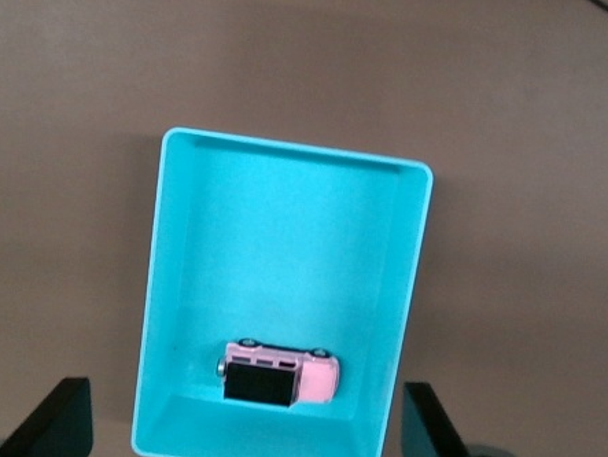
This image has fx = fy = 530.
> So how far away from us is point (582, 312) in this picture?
22.8 inches
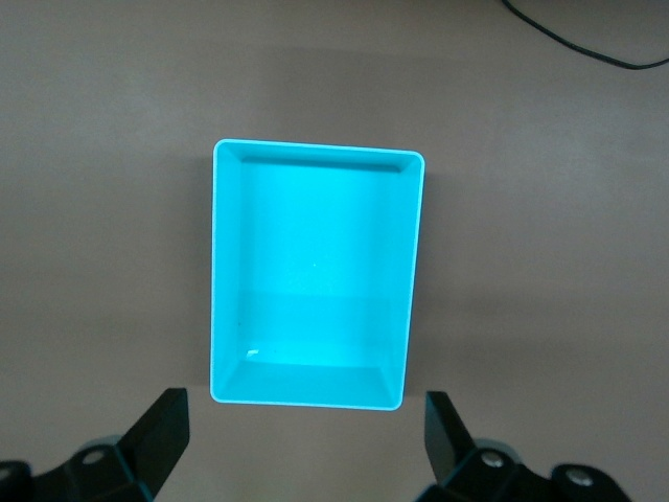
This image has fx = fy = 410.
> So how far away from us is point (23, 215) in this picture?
21.5 inches
